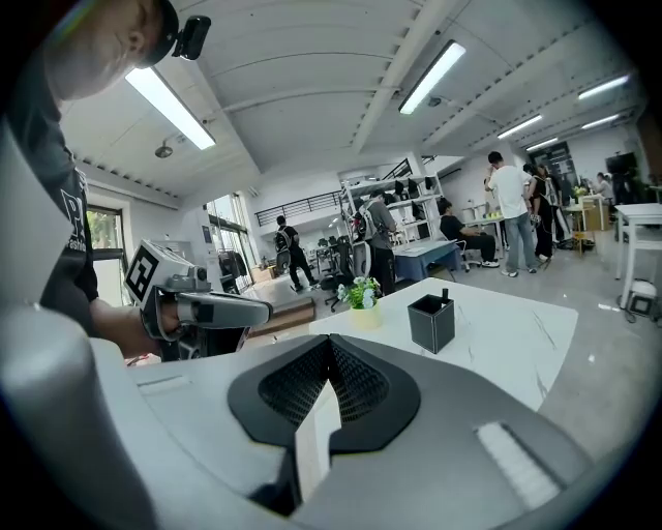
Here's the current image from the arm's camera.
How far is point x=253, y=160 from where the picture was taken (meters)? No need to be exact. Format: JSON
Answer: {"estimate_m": 2.15}
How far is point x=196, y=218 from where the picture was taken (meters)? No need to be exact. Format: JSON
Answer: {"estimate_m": 3.02}
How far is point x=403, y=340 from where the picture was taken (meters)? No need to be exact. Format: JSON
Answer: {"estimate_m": 0.41}
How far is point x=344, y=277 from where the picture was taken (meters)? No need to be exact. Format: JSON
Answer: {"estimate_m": 2.52}
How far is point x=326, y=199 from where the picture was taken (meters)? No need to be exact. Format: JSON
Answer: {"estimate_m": 4.68}
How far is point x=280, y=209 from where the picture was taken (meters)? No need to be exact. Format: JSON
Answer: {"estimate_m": 4.49}
